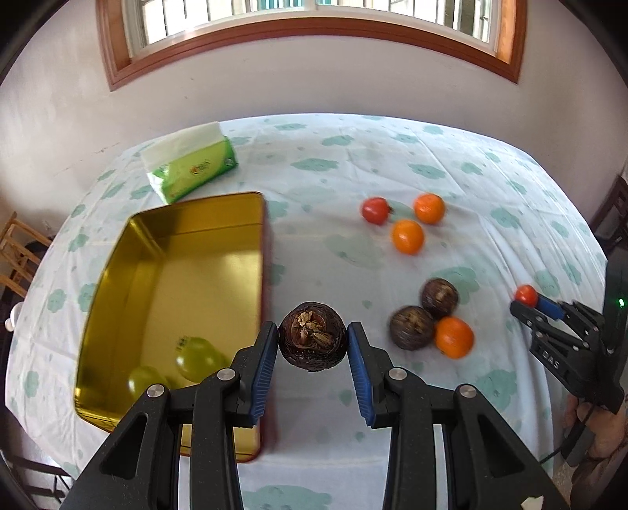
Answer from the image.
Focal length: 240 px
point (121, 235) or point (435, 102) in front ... Point (121, 235)
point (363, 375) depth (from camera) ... 0.078 metres
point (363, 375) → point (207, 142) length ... 0.362 metres
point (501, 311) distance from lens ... 0.199 metres
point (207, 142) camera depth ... 0.302 metres
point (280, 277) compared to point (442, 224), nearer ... Point (280, 277)
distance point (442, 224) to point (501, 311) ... 0.132 metres
